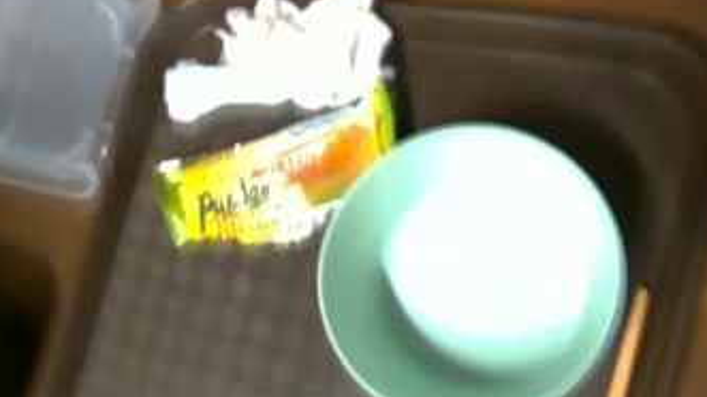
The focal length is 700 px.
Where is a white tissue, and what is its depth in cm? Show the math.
Location: (302, 54)
Opposite edges: (164, 100), (378, 19)
Apparent span = √((378 − 164)² + (100 − 19)²) = 229 px
Real span ≈ 11.6 cm
Depth = focal length × real span / apparent span = 700 × 11.6 / 229 = 35.5 cm
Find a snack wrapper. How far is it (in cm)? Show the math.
Location: (253, 193)
Opposite edges: (170, 224), (391, 143)
Apparent span = √((391 − 170)² + (224 − 143)²) = 235 px
Real span ≈ 12.5 cm
Depth = focal length × real span / apparent span = 700 × 12.5 / 235 = 37.2 cm
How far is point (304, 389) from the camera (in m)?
0.343
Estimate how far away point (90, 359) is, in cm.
39.2
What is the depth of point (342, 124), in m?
0.342
